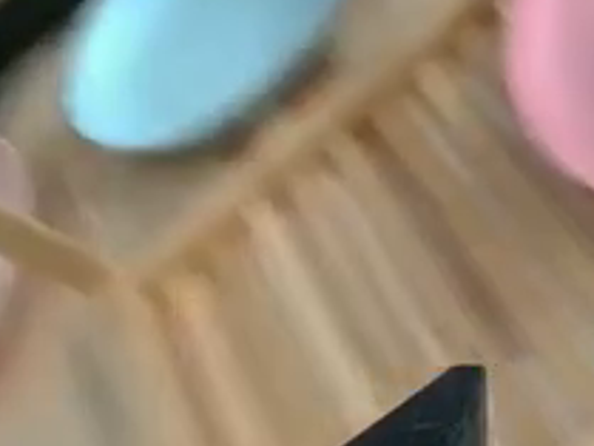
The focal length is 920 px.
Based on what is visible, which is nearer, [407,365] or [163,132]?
[407,365]

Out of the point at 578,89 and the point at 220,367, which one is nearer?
the point at 578,89

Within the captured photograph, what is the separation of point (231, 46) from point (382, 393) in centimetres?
26.6

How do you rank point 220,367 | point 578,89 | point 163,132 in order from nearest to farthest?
point 578,89
point 220,367
point 163,132

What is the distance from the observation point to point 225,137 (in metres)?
0.535

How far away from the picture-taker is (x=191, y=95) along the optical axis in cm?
56.4

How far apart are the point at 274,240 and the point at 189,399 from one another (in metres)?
0.083

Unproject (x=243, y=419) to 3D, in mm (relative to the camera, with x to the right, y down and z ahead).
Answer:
(-21, 85, 419)

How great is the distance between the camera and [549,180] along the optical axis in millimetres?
377

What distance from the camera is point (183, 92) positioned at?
1.873 feet

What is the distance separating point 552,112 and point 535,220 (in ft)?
0.148

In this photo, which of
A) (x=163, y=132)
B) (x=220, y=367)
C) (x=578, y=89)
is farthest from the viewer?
(x=163, y=132)

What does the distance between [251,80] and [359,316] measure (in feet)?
0.606

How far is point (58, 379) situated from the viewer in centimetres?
51.7

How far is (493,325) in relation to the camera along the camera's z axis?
0.361 metres

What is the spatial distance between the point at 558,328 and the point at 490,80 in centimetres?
13.5

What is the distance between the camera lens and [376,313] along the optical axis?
1.314 feet

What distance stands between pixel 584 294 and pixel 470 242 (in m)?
0.062

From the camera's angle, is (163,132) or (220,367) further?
(163,132)

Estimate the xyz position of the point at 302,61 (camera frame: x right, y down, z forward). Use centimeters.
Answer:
(0.6, -8.9, 52.6)

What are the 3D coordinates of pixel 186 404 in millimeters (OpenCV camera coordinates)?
(-47, 83, 445)

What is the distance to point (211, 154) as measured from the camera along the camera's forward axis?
1.760 feet

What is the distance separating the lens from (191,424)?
1.433ft
